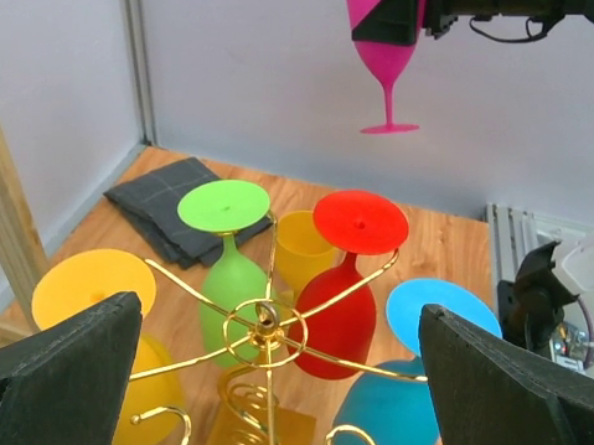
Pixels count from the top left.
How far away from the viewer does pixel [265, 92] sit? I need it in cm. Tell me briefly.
That's 94.3 cm.
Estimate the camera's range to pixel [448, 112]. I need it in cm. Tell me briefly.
Roughly 88.2 cm.
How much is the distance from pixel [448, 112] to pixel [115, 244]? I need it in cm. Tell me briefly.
Estimated: 62.4 cm.
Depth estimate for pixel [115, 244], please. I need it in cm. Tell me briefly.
It's roughly 79.8 cm from the lens.
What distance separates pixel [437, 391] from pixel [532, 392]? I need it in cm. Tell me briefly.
Looks like 5.1 cm.
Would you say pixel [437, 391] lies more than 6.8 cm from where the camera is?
Yes.
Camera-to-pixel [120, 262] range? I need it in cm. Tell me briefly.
32.0 cm.
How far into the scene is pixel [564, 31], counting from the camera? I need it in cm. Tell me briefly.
Its depth is about 75.7 cm.
